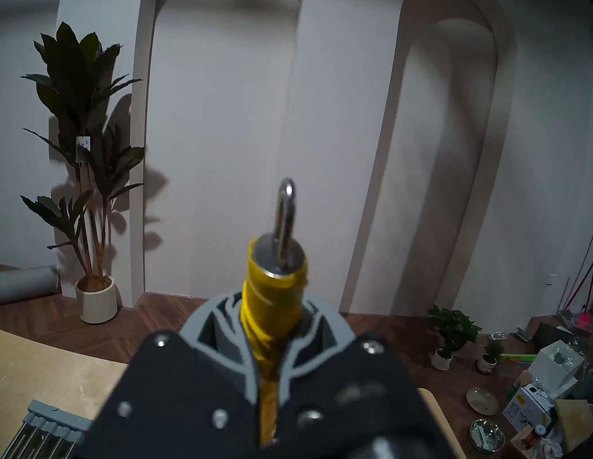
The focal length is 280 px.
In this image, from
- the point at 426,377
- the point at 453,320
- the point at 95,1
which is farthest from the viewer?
the point at 453,320

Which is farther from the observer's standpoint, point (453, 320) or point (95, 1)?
point (453, 320)

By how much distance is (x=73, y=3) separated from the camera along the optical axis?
98.3cm

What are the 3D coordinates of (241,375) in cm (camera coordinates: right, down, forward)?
(-1.4, 3.8, 7.0)

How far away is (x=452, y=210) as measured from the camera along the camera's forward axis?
5.922 ft

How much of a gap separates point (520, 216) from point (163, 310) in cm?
231.3

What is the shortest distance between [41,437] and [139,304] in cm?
161.2

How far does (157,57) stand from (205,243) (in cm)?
112.0

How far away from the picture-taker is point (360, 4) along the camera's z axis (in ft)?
3.878

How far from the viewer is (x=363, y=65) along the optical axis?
1284 millimetres

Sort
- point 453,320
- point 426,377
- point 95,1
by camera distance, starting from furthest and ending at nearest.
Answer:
point 453,320
point 426,377
point 95,1

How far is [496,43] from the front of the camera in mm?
1473

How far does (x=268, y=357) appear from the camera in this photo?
93mm

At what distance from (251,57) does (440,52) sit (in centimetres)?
109.7

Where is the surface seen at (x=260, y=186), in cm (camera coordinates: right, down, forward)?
(-20.5, -25.3, 161.6)

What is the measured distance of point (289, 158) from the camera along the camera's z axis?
1.396m

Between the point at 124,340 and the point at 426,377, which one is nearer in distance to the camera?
the point at 124,340

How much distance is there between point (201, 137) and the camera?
148.8 centimetres

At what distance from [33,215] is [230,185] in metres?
1.362

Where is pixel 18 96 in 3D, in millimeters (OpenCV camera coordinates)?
(-1703, -808, 1228)

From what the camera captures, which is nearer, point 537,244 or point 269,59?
point 269,59

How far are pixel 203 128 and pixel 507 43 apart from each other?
6.176ft

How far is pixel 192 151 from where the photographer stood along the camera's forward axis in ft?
4.955
